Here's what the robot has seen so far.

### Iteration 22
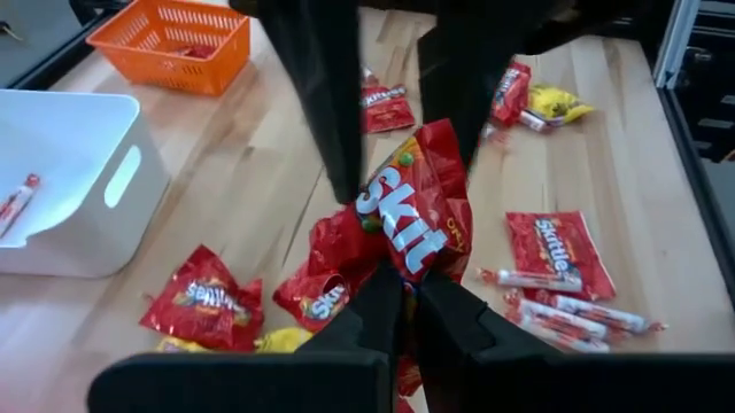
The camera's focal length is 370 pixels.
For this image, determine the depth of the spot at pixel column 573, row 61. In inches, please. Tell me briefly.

Estimated at 19.3in.

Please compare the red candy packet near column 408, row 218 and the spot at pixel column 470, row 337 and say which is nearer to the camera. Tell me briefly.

The spot at pixel column 470, row 337 is in front.


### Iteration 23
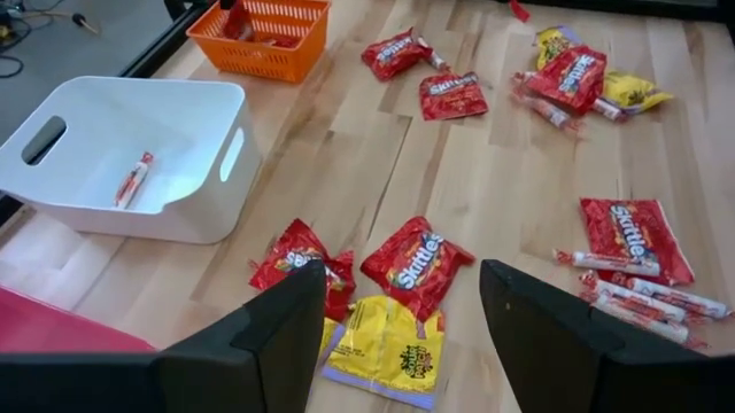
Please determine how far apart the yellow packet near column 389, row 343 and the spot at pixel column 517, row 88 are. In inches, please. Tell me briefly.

Just about 13.4in.

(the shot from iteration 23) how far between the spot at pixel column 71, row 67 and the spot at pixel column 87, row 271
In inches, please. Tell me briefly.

The distance is about 93.2in.

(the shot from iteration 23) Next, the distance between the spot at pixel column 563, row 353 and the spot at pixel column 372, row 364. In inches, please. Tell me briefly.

8.9in or so.

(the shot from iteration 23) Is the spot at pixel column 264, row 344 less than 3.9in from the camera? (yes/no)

Yes.

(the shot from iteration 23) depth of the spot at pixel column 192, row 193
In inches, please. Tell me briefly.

The camera is 11.1in from the spot at pixel column 192, row 193.

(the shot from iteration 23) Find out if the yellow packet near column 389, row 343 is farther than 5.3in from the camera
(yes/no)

Yes.

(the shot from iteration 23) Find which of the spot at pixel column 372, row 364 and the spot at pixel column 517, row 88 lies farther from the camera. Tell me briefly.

The spot at pixel column 517, row 88 is further.

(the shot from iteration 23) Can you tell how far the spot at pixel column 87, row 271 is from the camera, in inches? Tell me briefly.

That's 13.3in.

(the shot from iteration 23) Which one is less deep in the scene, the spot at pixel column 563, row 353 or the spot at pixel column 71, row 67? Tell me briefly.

The spot at pixel column 563, row 353, I think.

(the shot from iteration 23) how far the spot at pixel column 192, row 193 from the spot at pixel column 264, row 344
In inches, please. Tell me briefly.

It comes to 9.9in.

